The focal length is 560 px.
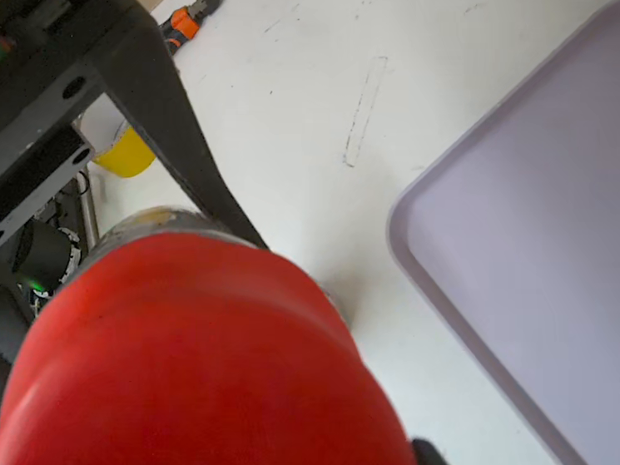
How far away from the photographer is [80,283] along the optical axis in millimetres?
89

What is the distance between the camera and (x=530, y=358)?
34.3cm

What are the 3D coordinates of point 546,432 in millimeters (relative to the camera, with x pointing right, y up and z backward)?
(111, -90, -325)

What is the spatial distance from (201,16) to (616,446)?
0.47 metres

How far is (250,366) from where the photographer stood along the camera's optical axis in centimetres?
7.8

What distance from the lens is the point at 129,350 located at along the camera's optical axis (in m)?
0.07

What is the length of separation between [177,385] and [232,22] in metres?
0.53

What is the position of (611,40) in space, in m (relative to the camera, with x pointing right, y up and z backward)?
(0.172, 0.109, -0.372)

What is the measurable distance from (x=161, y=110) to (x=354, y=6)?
38.3cm

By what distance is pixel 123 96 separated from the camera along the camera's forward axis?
131 millimetres

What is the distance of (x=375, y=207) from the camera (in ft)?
1.36

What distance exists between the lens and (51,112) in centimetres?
13.4

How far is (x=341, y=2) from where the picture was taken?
19.18 inches

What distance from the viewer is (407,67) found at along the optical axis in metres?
0.43

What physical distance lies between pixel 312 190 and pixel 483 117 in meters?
0.13

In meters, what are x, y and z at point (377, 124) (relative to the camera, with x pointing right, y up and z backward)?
(0.046, 0.077, -0.434)

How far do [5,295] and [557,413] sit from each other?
0.28 meters
